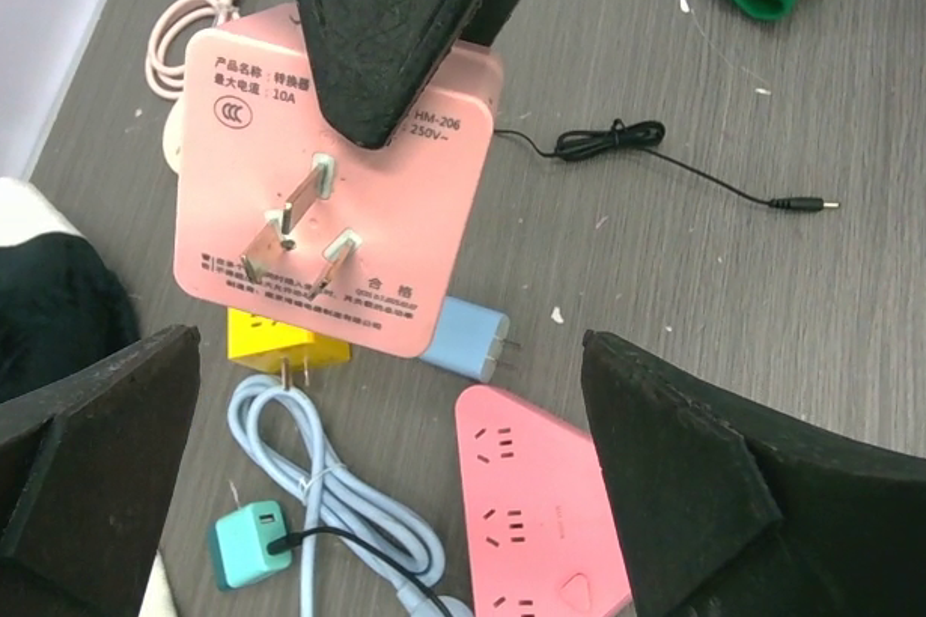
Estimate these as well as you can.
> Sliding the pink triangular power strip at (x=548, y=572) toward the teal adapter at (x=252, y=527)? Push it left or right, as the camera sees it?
Left.
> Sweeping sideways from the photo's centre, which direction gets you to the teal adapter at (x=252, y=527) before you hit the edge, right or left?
Left.
